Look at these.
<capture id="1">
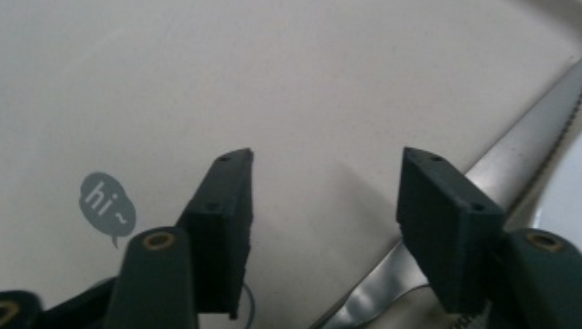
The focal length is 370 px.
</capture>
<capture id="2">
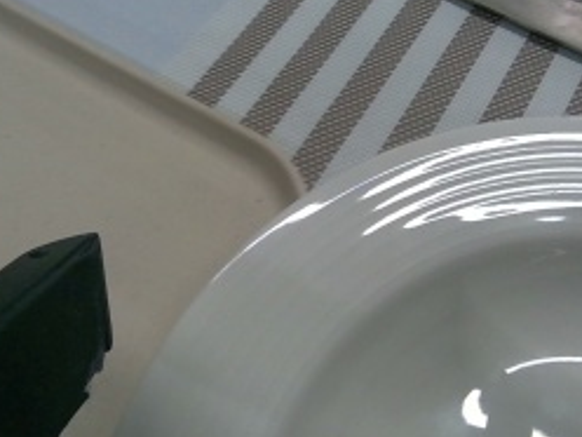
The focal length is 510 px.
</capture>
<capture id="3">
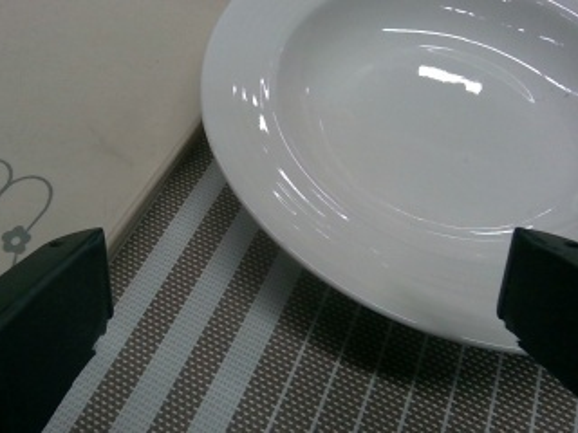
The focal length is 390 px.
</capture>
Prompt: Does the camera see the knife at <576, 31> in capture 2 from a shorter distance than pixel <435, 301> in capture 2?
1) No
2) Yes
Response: 1

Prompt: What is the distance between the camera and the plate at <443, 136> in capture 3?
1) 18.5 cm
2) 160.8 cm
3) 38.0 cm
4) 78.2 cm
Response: 1

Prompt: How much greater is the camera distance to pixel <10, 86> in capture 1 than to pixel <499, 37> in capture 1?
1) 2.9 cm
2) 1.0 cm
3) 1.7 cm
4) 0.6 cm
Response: 1

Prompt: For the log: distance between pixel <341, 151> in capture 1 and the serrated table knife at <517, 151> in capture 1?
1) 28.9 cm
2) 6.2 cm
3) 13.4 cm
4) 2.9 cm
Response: 2

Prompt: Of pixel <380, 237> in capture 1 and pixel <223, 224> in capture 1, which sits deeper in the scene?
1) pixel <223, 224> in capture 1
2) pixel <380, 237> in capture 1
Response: 2

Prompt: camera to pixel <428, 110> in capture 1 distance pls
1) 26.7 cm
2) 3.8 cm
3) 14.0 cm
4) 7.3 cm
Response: 3

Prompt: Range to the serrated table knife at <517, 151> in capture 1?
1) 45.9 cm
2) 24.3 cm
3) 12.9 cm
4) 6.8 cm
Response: 3

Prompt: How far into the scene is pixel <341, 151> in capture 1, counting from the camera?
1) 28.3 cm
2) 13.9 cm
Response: 2

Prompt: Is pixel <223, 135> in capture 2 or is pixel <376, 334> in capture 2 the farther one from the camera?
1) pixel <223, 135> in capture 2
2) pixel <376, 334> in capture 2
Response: 1

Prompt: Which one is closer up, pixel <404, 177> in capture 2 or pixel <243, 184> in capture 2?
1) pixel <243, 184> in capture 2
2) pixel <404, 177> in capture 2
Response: 2

